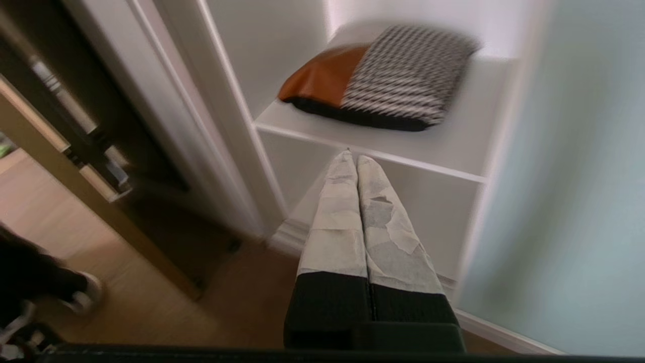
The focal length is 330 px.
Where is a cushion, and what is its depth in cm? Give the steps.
Location: (381, 84)
Endpoints: (309, 61), (457, 87)
Span in the image = √((457 - 309)² + (87 - 61)²) = 150 px
Actual span ≈ 35.0 cm
Distance from the camera = focal length · actual span / span in the image = 330 · 35.0 / 150 = 77.0 cm
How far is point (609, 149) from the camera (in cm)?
39.0
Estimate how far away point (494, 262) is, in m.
0.637
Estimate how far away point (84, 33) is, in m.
0.760
